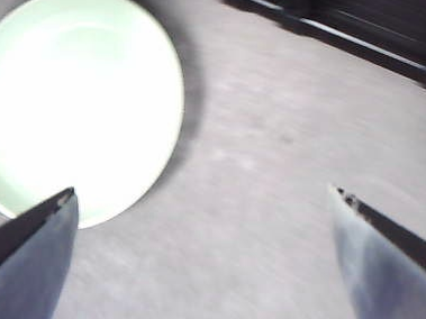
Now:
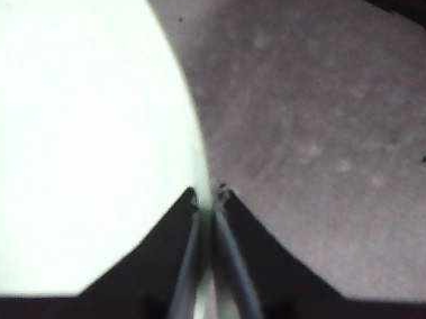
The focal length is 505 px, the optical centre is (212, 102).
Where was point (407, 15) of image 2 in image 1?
[259, 12]
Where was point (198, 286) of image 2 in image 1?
on the gripper
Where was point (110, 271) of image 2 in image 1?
on the gripper
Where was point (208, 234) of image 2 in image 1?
on the gripper
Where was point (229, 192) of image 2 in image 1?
on the gripper
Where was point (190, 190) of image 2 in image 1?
on the gripper
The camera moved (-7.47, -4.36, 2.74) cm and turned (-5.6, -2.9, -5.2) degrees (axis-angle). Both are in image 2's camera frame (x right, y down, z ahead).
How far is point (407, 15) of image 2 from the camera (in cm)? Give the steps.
In image 1: (259, 12)
Lens distortion: small
With the camera's turn undone = (259, 12) rotated by (5.6, 2.9, 5.2) degrees = (297, -35)
Disparity in x = 297 − 407 = -110 px
Pixels from centre = 297 − 212 = 85 px
Depth = (focal length × move right − pixels from centre × move ahead) ÷ disparity = (505 × (-7.47) − 85 × 2.74) ÷ (-110) = (-3772.35 − 232.9) ÷ (-110) = -4005.25 ÷ (-110) = 36.4 cm
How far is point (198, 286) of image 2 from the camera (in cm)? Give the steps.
In image 1: it moves with the camera, so can't triangulate
Depth ≈ 11.7 cm
